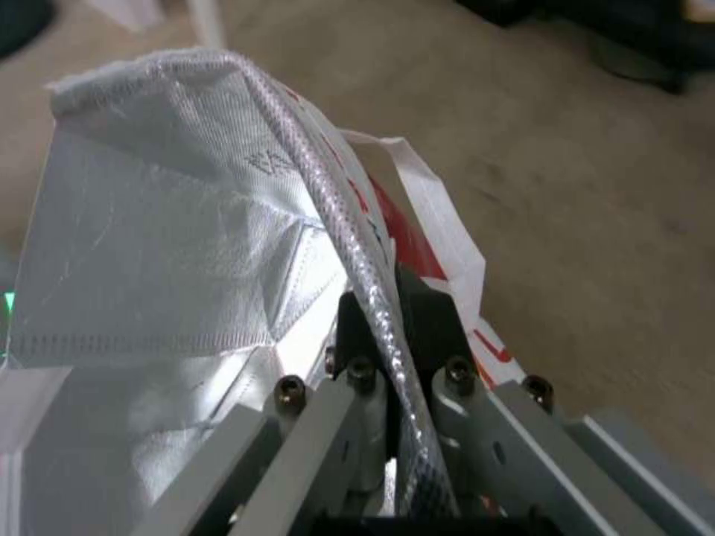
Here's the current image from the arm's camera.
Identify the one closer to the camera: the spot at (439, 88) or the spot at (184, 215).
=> The spot at (184, 215)
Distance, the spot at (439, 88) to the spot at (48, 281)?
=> 762 mm
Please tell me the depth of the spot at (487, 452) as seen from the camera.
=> 84 mm
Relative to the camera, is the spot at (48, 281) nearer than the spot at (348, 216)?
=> No
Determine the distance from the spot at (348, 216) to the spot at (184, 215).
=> 130 mm
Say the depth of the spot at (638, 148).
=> 639 mm
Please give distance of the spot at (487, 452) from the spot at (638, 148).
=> 760 mm
